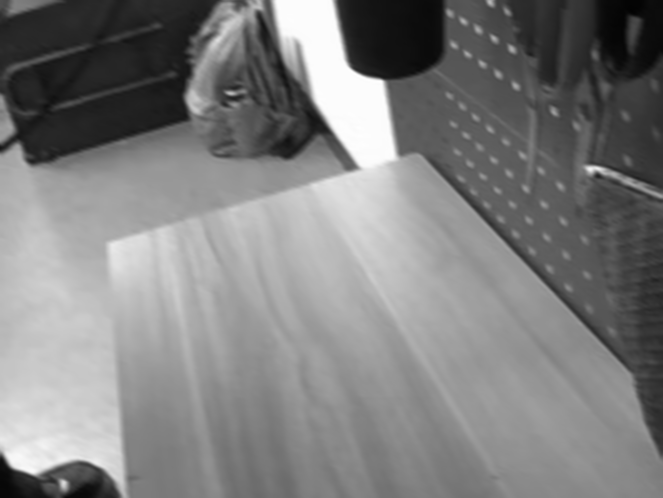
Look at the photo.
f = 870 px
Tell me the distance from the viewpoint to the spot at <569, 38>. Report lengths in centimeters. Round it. approximately 34 centimeters
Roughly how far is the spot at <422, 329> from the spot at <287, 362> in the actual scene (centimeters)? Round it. approximately 9 centimeters
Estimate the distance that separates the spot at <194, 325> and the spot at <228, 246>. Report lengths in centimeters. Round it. approximately 10 centimeters
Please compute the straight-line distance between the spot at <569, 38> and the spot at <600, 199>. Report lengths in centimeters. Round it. approximately 25 centimeters
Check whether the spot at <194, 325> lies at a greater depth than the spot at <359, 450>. yes
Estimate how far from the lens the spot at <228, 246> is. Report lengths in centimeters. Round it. approximately 71 centimeters
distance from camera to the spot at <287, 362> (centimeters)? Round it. approximately 57 centimeters
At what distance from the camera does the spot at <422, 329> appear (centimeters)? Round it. approximately 58 centimeters
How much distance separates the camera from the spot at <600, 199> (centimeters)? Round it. approximately 11 centimeters
